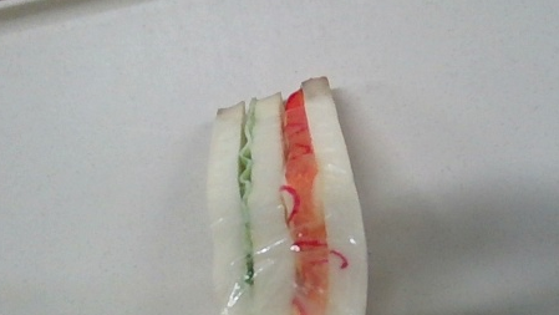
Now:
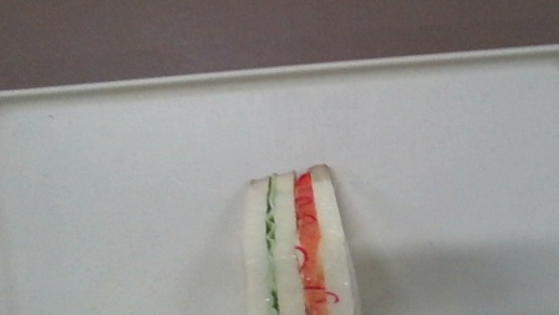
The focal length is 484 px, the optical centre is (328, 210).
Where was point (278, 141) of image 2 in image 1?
[235, 56]
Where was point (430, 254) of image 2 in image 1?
[452, 185]
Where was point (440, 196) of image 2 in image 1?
[458, 105]
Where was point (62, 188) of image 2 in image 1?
out of view
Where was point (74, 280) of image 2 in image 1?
[7, 266]
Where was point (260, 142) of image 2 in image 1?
[213, 61]
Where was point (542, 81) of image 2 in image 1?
out of view
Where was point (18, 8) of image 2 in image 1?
out of view
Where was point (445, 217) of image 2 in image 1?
[467, 133]
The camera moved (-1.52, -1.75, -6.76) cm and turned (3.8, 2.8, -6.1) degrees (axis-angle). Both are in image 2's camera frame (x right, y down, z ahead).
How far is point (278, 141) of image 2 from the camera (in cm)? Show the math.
In image 1: (235, 56)
Lens distortion: small
With the camera's turn undone = (235, 56) rotated by (-3.8, -2.8, 6.1) degrees = (227, 79)
Parallax in y = 79 - 141 = -62 px
Pixels from centre = 79 - 210 = -131 px
Depth = (focal length * move down - pixels from centre * move ahead) / parallax = (484 * (-1.75) - (-131) * (-6.76)) / (-62) = (-847 - 885.56) / (-62) = -1732.56 / (-62) = 27.9 cm
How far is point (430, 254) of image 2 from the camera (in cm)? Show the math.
In image 1: (452, 185)
Lens distortion: small
With the camera's turn undone = (452, 185) rotated by (-3.8, -2.8, 6.1) degrees = (427, 229)
Parallax in y = 229 - 254 = -25 px
Pixels from centre = 229 - 210 = 19 px
Depth = (focal length * move down - pixels from centre * move ahead) / parallax = (484 * (-1.75) - 19 * (-6.76)) / (-25) = (-847 - (-128.44)) / (-25) = -718.56 / (-25) = 28.7 cm
